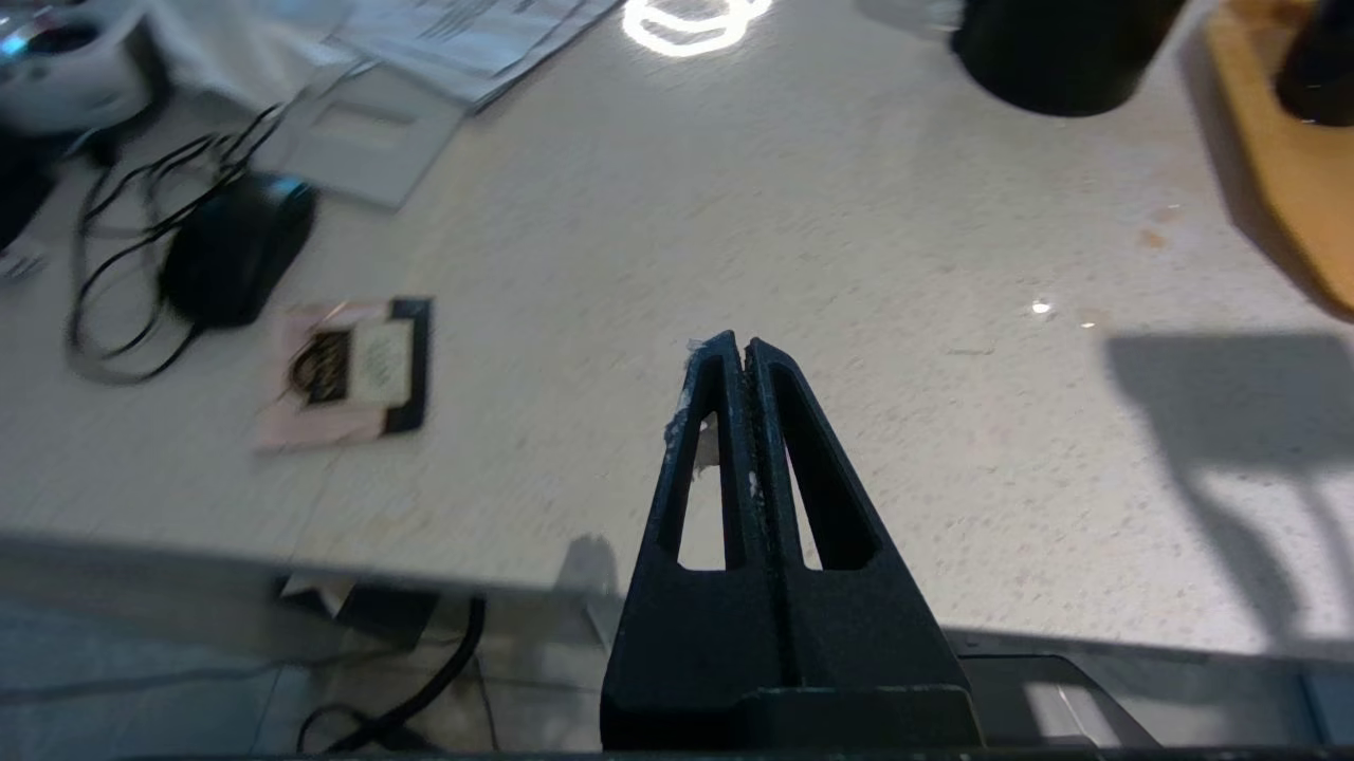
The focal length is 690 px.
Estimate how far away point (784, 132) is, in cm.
47.4
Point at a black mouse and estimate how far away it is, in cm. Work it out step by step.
Location: (241, 236)
Endpoints: (188, 319), (279, 175)
Apparent size = sqrt((279 - 188)**2 + (319 - 175)**2) = 170 px
Real size ~ 10.4 cm
Distance from the camera = focal length * real size / apparent size = 690 * 10.4 / 170 = 42.2 cm
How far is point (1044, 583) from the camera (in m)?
0.325
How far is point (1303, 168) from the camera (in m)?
0.453
